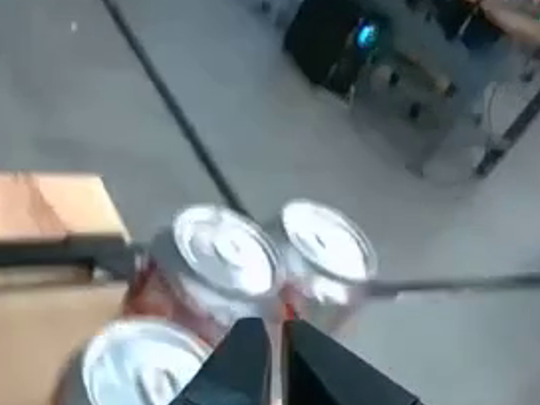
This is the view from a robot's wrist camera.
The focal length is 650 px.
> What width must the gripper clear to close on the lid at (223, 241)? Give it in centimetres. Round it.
5cm
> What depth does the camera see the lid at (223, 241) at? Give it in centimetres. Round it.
29cm
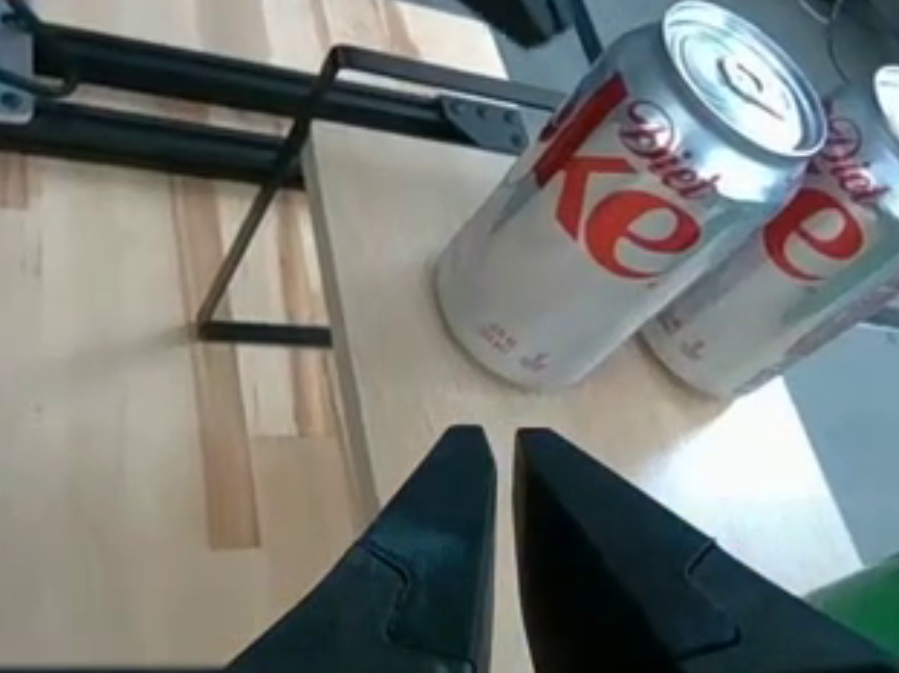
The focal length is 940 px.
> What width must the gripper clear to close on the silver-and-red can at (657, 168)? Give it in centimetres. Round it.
6cm
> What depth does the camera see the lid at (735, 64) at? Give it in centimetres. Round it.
25cm
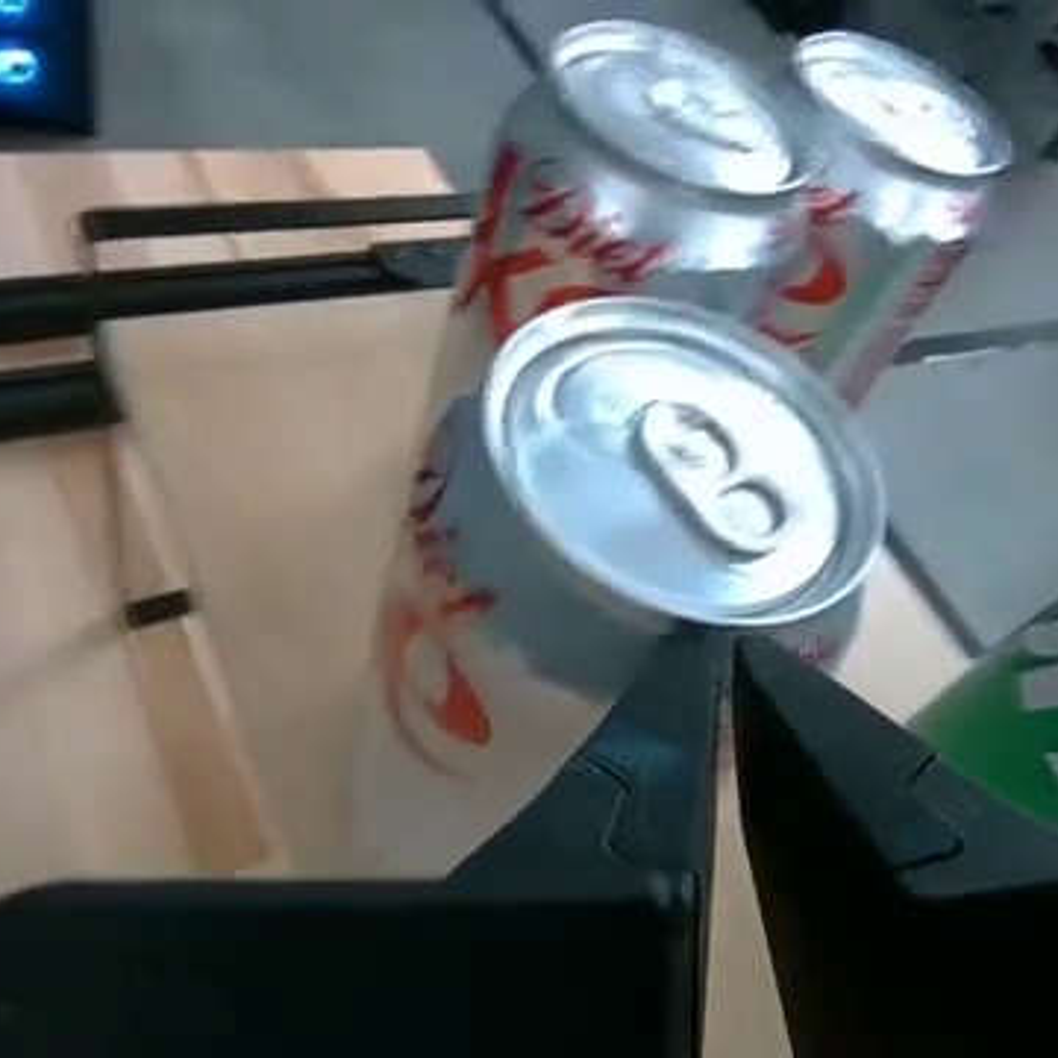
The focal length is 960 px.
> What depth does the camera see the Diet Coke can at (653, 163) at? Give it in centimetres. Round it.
17cm
